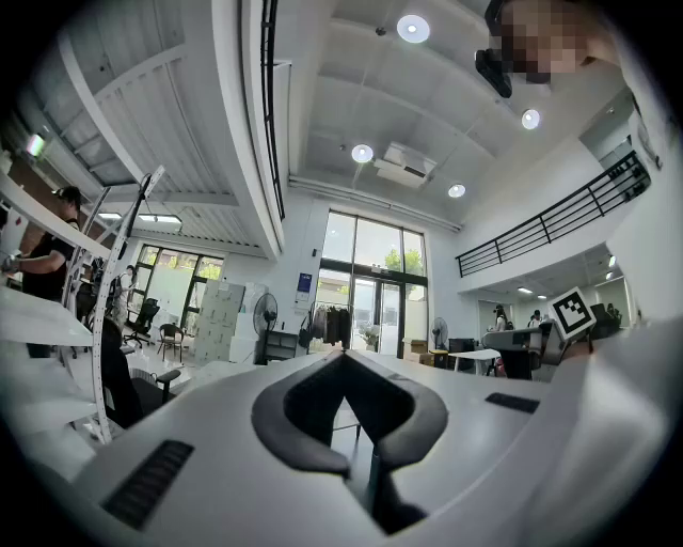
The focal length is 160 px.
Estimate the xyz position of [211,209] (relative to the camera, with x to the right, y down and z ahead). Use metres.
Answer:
(-2.352, -1.146, 2.354)

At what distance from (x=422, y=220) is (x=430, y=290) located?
2.51m

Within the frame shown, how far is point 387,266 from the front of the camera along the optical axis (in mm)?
4907

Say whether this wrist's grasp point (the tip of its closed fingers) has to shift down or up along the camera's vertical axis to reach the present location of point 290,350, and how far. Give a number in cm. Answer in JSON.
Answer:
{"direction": "down", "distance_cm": 163.4}

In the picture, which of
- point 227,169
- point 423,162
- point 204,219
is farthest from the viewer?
point 423,162

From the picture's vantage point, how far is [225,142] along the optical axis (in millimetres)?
1021

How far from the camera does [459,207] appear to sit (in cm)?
540.8

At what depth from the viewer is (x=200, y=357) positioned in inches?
96.64

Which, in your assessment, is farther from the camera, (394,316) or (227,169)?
(394,316)

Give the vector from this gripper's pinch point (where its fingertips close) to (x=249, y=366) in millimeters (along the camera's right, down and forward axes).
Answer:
(-569, 520, 712)

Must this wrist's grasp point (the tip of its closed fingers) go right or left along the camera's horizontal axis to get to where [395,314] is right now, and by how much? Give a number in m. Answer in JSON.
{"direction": "right", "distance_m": 1.569}

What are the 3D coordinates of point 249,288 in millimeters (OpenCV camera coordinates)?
(-2024, 352, 3250)

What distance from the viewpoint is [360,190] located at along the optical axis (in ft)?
15.66

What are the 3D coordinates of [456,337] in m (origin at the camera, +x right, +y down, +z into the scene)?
(3.719, 2.082, 4.387)

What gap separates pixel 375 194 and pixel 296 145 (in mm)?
2772

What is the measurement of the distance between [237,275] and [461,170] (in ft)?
23.58

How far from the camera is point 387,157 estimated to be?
12.318ft

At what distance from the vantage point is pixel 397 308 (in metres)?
4.58

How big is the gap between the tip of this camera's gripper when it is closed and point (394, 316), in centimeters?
479.1

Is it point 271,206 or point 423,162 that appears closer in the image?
point 271,206

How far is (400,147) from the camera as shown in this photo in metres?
3.42

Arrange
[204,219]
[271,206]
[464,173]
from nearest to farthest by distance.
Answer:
[271,206] → [204,219] → [464,173]

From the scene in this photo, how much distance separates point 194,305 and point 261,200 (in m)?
3.57

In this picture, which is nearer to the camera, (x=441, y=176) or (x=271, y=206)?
(x=271, y=206)

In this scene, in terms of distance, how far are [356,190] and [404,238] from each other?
237.4 cm

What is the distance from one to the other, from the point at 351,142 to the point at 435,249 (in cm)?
442.4

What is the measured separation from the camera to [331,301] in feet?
13.67
